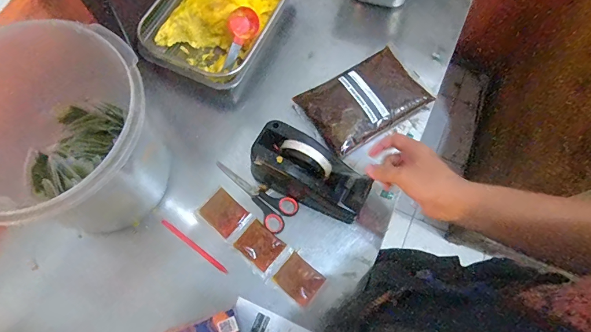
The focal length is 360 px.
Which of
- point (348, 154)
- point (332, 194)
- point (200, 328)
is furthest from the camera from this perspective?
point (348, 154)

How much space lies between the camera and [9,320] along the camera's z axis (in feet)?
2.463

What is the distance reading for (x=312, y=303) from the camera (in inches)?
22.16

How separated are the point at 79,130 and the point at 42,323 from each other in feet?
1.573

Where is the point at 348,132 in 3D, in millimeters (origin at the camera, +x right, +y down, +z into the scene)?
(94, -59, 645)

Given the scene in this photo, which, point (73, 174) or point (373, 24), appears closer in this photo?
point (73, 174)

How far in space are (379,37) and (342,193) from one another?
411mm

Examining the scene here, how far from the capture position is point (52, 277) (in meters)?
0.805

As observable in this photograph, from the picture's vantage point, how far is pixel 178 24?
2.248 ft

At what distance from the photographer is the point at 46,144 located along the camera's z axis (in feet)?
1.934

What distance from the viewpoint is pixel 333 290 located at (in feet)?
1.867

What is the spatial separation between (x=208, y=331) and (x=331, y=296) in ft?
0.619

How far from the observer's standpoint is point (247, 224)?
601 mm

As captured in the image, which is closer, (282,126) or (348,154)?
(282,126)

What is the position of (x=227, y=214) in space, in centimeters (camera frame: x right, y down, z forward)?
(-11.3, 8.2, 60.7)

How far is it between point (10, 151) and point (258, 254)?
0.411 metres

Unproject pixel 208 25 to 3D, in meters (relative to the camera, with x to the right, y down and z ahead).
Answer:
(-0.165, -0.266, 0.692)

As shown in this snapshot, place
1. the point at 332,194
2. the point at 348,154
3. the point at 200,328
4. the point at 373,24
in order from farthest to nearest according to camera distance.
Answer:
the point at 373,24, the point at 348,154, the point at 332,194, the point at 200,328

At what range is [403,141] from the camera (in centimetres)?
49.9

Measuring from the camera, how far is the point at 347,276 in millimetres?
576

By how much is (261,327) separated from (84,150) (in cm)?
39.3

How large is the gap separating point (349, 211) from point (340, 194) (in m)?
0.035

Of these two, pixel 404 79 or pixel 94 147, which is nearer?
pixel 94 147
